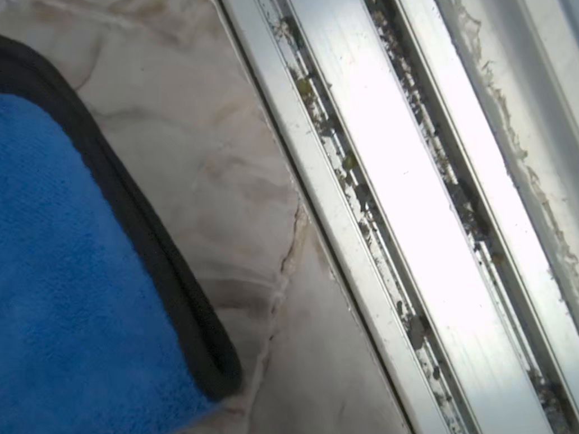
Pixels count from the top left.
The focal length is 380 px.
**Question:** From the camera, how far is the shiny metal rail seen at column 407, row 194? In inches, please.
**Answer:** 4.9 in.

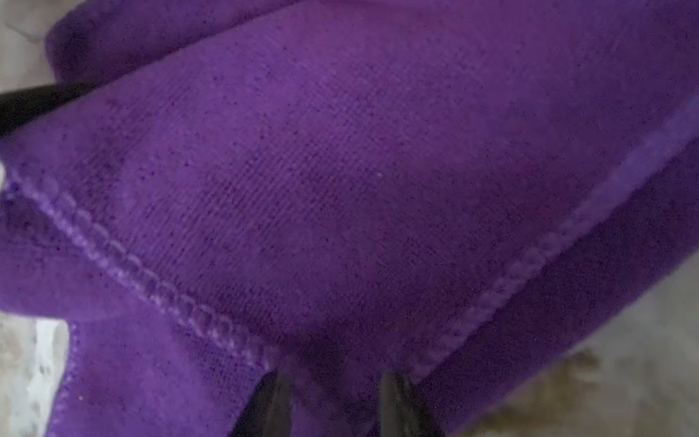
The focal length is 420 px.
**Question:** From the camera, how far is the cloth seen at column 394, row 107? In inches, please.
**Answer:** 3.7 in.

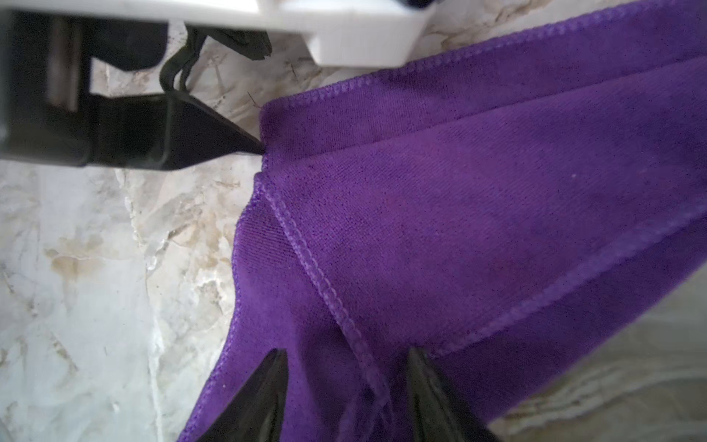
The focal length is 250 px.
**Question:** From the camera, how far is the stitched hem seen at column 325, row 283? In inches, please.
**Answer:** 4.2 in.

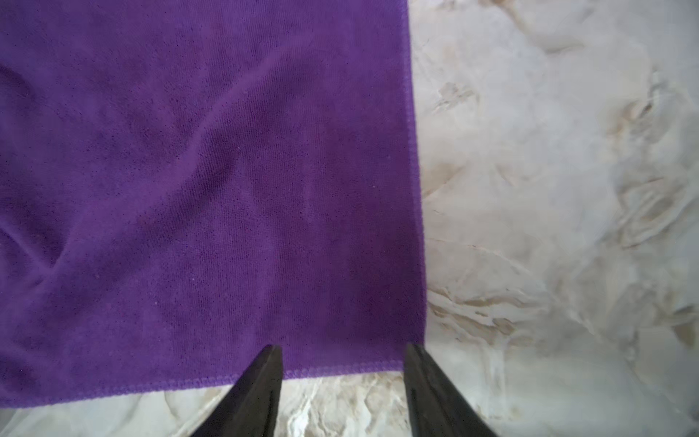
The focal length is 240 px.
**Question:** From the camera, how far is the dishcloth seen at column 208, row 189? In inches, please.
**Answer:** 5.9 in.

